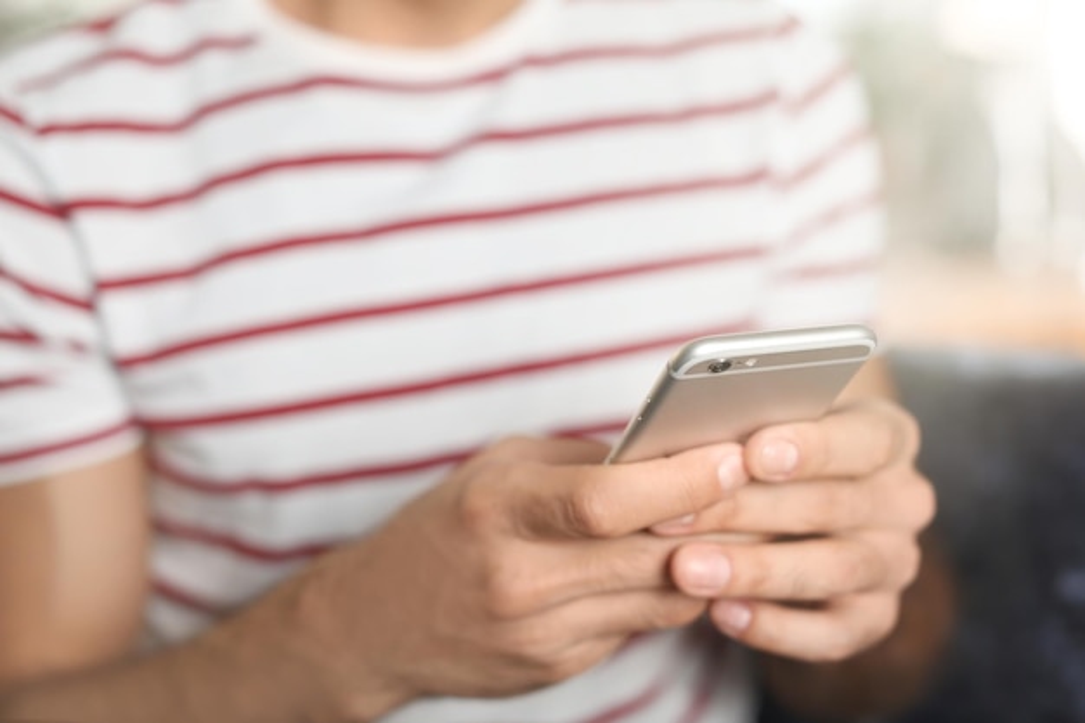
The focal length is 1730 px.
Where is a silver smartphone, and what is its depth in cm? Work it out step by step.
Position in the image: (742, 387)
Edge pixels: (607, 460), (874, 338)
Size in the image = sqrt((874 - 607)^2 + (460 - 338)^2) = 294 px
Real size ≈ 9.5 cm
Depth = focal length * real size / size in the image = 1730 * 9.5 / 294 = 55.9 cm
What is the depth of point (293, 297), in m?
0.704
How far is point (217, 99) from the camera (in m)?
0.713
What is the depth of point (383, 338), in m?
0.710
